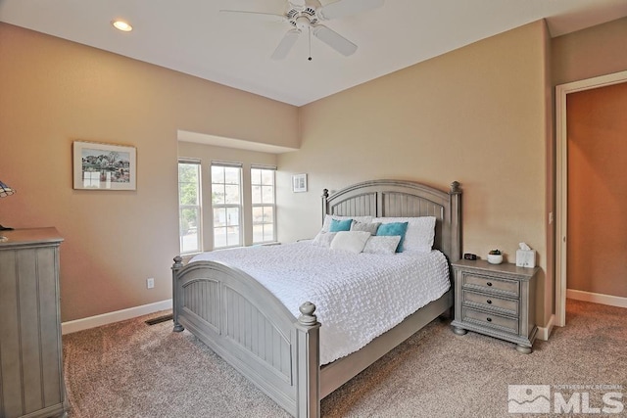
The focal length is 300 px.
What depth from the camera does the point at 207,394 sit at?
207 centimetres

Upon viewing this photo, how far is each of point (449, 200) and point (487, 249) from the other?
0.64 metres

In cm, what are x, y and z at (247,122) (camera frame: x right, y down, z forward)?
(-100, -130, 447)

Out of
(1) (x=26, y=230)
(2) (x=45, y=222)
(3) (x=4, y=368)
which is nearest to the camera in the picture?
(3) (x=4, y=368)

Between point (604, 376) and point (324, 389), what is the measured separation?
2.12 m

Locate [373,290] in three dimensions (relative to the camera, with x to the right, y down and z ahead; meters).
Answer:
(0.46, 0.62, 2.25)

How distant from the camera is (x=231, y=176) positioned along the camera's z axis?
5074mm

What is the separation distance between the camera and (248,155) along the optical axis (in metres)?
5.22

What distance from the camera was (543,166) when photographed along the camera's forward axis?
9.08 feet

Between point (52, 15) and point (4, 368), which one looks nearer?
point (4, 368)

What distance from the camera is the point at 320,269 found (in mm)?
2361

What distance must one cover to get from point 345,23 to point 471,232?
8.16ft

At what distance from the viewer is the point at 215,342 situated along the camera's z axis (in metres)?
2.49

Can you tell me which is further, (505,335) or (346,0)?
(505,335)

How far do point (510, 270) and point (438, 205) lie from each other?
3.36ft

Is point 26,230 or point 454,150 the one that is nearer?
point 26,230

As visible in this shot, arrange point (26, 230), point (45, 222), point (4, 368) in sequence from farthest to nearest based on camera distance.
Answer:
point (45, 222), point (26, 230), point (4, 368)

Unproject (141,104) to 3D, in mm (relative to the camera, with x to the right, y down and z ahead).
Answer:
(-2021, -1232, 3488)

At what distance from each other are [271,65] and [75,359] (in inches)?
139

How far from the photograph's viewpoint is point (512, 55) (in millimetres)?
2916

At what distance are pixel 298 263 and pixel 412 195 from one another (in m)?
1.84

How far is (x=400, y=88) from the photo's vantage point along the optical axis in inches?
150

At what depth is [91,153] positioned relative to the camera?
10.3 ft
